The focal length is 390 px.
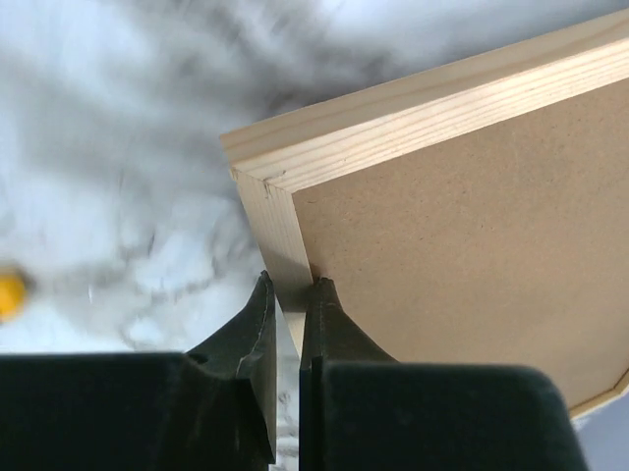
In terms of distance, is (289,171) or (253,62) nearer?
(289,171)

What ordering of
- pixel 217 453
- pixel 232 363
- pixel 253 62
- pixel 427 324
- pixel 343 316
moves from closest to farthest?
pixel 217 453, pixel 232 363, pixel 343 316, pixel 253 62, pixel 427 324

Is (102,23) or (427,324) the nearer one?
(102,23)

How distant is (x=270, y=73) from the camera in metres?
0.151

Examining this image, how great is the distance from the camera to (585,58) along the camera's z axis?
115mm

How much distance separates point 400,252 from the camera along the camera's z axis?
0.159m

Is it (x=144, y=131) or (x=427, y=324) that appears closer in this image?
(x=144, y=131)

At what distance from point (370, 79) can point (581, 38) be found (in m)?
0.076

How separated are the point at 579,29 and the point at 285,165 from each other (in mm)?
104

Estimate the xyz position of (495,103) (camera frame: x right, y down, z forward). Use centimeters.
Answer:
(5.4, -4.1, 11.5)

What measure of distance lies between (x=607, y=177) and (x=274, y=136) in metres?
0.162

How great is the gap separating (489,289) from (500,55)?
0.121 meters

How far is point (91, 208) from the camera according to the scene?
15.7 cm

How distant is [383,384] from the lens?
32 mm

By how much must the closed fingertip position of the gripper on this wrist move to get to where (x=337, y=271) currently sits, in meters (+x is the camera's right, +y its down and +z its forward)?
(0.015, -0.006, 0.005)

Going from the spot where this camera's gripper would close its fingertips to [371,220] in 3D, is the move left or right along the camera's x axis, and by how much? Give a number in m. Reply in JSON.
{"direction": "right", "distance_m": 0.027}

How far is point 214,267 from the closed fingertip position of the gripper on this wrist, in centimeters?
6.1

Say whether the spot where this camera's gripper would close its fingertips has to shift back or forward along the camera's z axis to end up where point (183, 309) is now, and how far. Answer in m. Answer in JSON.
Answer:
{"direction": "forward", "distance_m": 0.049}

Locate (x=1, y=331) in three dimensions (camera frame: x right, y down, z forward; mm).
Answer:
(-144, 42, 174)

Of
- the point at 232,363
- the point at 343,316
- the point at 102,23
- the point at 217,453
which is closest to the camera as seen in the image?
the point at 217,453

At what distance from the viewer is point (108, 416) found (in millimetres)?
30

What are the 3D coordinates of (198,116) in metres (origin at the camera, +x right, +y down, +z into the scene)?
(-0.047, -0.049, 0.151)

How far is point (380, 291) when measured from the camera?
0.561ft

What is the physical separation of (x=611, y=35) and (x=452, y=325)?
143 mm

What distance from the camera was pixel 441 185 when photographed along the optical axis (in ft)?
0.476

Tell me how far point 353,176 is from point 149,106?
82 millimetres

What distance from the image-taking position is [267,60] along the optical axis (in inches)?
5.83
